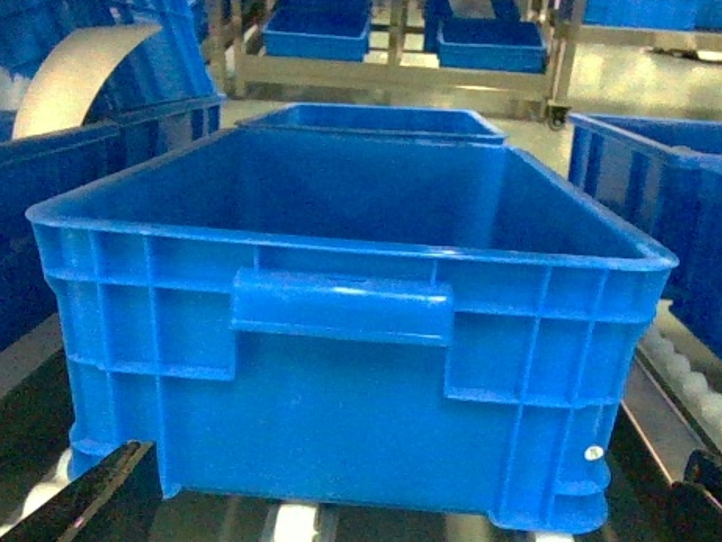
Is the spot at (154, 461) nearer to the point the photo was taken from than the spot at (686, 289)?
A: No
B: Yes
B
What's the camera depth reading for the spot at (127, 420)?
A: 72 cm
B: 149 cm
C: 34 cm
C
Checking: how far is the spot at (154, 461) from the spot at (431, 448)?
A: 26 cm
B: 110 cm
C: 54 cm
A
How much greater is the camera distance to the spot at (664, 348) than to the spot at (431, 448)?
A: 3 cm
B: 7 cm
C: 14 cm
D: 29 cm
D
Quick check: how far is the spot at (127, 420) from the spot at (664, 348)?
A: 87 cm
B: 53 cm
B
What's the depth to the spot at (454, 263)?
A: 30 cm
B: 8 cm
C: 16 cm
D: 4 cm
A
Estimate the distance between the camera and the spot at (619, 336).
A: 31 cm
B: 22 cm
A
